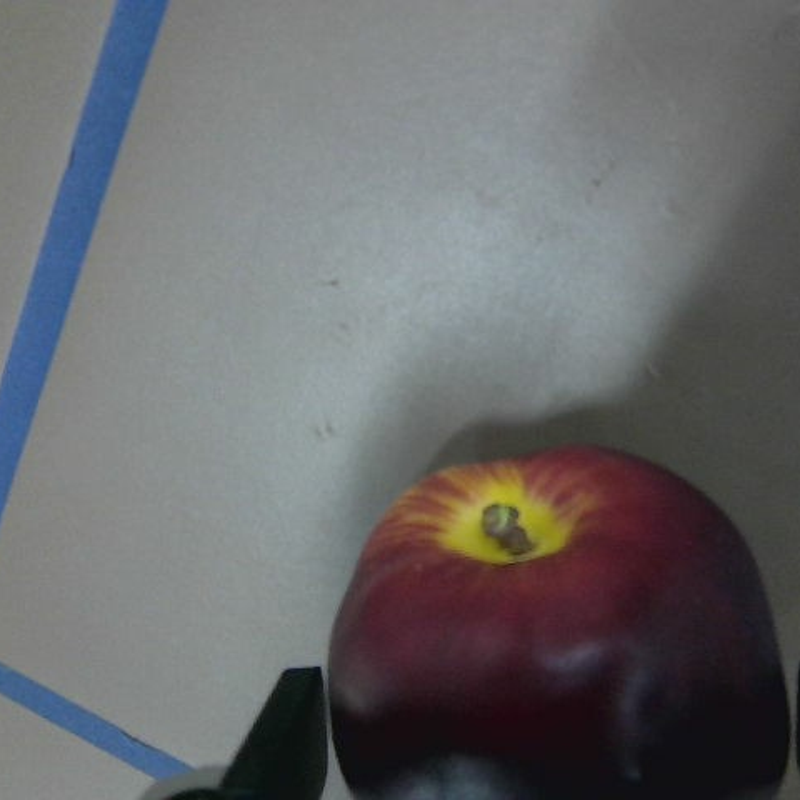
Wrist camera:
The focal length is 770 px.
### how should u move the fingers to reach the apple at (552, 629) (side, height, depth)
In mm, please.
4 mm to the left; 29 mm up; 42 mm back

